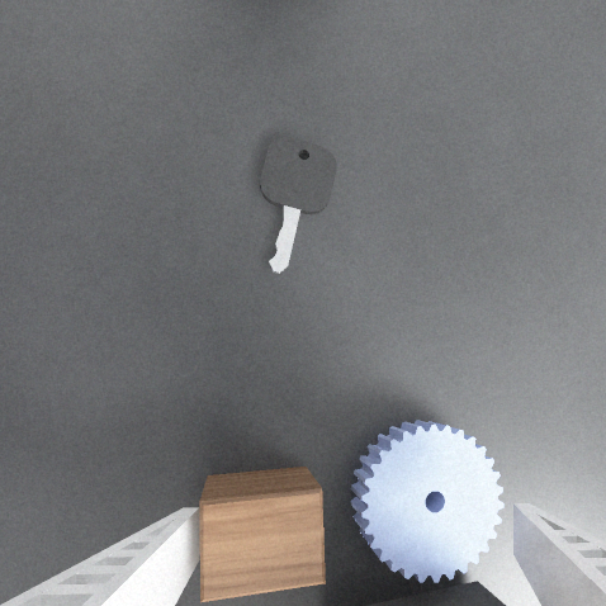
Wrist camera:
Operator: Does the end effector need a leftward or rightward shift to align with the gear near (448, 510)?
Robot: right
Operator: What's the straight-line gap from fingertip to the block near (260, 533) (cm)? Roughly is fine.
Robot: 3 centimetres
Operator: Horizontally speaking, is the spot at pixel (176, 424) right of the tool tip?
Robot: nope
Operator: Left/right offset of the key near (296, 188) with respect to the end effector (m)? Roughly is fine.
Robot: left 0.02 metres
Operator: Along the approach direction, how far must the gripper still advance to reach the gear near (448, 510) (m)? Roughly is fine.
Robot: 0.02 metres
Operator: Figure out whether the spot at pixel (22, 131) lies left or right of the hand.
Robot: left
